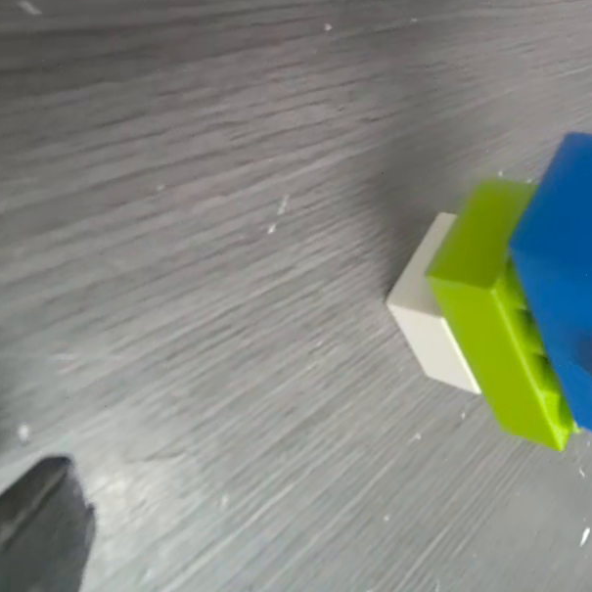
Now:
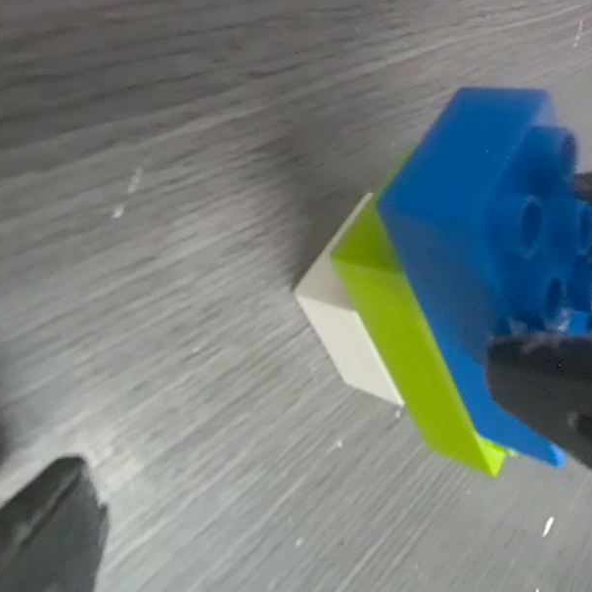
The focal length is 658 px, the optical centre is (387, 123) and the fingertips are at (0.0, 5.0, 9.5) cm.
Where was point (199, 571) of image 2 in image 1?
[313, 531]
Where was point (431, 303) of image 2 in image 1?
[546, 321]
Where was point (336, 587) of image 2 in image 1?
[413, 563]
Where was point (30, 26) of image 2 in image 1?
[222, 85]
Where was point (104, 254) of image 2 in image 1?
[260, 262]
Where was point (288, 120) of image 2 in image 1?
[389, 157]
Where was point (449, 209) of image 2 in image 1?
[575, 242]
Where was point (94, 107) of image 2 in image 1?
[260, 146]
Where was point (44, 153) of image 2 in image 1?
[227, 181]
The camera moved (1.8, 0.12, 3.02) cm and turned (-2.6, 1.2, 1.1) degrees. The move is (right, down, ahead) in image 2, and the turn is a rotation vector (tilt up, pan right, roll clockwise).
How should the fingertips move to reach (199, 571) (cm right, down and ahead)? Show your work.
Match in image 1: (313, 531)
Lens distortion: small
Corrected for the turn = (313, 531) rotated by (2.6, -1.2, -1.1) degrees = (309, 493)
Disparity in x = 309 - 199 = 110 px
Pixels from centre = 309 - 387 = -78 px
Depth = (focal length * move right - pixels from centre * move ahead) / disparity = (658 * 1.8 - (-78) * 3.02) / 110 = (1184.4 - (-235.56)) / 110 = 1419.96 / 110 = 12.9 cm
Right of the camera: about -3.7 cm
Down from the camera: about 8.3 cm
Offset = (right, down, depth) - fingertips = (-3.7, 8.3, 12.9) - (0.0, 5.0, 9.5) = (-3.7, 3.3, 3.4) cm
Between the fingers? no
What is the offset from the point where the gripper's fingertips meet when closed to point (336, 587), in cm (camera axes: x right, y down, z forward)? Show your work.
Match in image 1: (413, 563)
Lens distortion: small
Corrected for the turn = (413, 563) rotated by (2.6, -1.2, -1.1) degrees = (407, 520)
Disparity in x = 407 - 336 = 71 px
Pixels from centre = 407 - 387 = 20 px
Depth = (focal length * move right - pixels from centre * move ahead) / disparity = (658 * 1.8 - 20 * 3.02) / 71 = (1184.4 - 60.4) / 71 = 1124 / 71 = 15.8 cm
Right of the camera: about -1.3 cm
Down from the camera: about 10.5 cm
Offset = (right, down, depth) - fingertips = (-1.3, 10.5, 15.8) - (0.0, 5.0, 9.5) = (-1.3, 5.5, 6.3) cm
Between the fingers? no
